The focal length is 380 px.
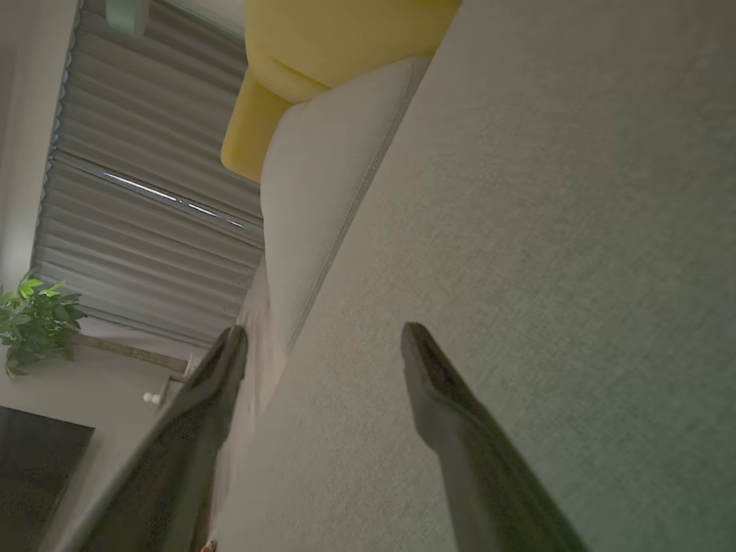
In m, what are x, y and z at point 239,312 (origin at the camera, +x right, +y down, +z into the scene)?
(-1.402, 0.390, 3.978)

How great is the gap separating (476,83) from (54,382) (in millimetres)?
3666

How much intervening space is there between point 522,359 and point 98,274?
14.147 feet

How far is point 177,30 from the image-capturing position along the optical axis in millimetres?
3015

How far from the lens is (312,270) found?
633 mm

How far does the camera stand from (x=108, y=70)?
2.972m

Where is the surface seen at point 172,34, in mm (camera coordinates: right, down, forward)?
(-1589, -1975, 3012)

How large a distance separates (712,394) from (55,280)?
4.573m

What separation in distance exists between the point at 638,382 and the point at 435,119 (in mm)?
255

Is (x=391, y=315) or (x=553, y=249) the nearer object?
(x=553, y=249)

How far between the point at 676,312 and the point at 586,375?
0.034 meters

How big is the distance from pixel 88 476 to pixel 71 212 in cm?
238.6

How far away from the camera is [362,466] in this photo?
0.225 metres

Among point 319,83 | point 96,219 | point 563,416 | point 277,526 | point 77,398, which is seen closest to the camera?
point 563,416

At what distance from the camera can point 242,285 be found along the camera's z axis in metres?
3.894

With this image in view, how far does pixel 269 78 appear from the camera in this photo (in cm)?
191.6

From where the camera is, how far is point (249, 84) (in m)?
2.497

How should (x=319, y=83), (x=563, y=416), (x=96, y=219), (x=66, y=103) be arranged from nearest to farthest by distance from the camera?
(x=563, y=416)
(x=319, y=83)
(x=66, y=103)
(x=96, y=219)

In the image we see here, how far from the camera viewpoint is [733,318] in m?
0.116

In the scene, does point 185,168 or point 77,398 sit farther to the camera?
point 185,168

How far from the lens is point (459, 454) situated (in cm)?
7.0

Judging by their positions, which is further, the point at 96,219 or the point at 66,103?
the point at 96,219

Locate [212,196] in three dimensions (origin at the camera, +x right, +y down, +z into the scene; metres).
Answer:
(-1.485, -0.761, 3.522)
